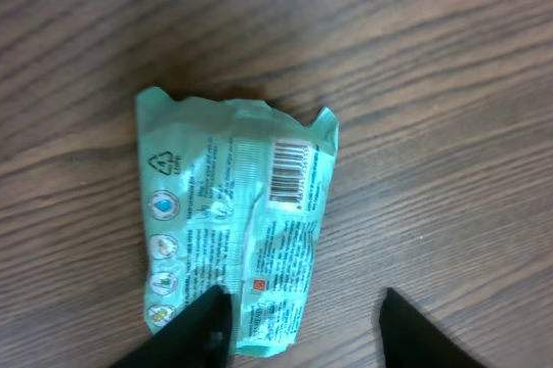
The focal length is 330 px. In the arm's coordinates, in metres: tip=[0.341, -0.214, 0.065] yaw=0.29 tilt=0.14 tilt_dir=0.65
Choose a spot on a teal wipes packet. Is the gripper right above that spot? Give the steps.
Teal wipes packet: pixel (236, 164)
Spot straight below the gripper: (285, 220)
Error right in the picture ≈ -0.019 m
Error up in the picture ≈ 0.025 m
Picture right, in the arm's axes = (cos(yaw), sin(yaw)) = (cos(0.29), sin(0.29)) = (0.958, 0.286)
Picture up, in the arm's axes = (-sin(yaw), cos(yaw)) = (-0.286, 0.958)
Move = error right × picture right + error up × picture up = -0.019 × (0.958, 0.286) + 0.025 × (-0.286, 0.958) = (-0.025, 0.019) m
Goal = tip + move = (0.341, -0.214) + (-0.025, 0.019) = (0.316, -0.195) m
Length of the move = √((-0.025)² + 0.019²) = 0.031 m
Lined up (within 0.02 m)? 0.031 ≥ 0.02, so no
